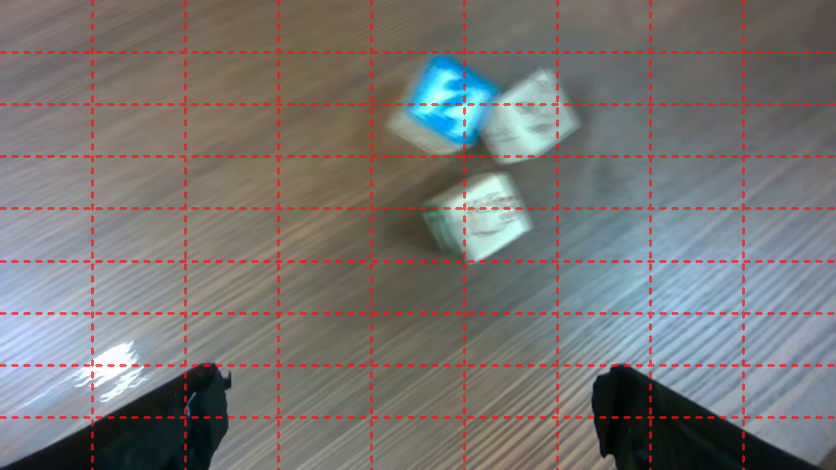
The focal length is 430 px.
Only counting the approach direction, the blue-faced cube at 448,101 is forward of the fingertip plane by 4.3 inches.
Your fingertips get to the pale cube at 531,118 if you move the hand 2.0 inches right, 1.5 inches up and 4.7 inches forward.
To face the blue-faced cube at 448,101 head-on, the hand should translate 0.5 inches right and 1.8 inches up.
